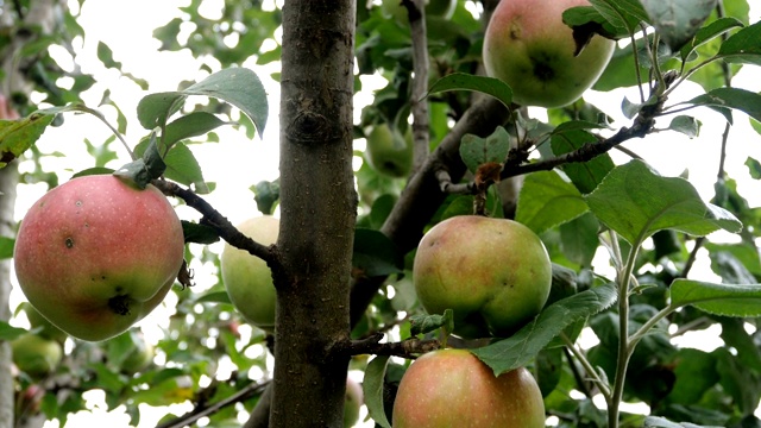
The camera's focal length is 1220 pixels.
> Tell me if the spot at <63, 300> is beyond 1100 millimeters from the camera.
No
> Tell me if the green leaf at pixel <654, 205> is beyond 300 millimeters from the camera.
Yes
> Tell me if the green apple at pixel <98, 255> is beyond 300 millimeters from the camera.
Yes
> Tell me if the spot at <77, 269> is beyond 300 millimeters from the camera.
Yes
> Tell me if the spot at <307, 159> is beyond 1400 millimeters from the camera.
No
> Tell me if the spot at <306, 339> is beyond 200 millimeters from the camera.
Yes
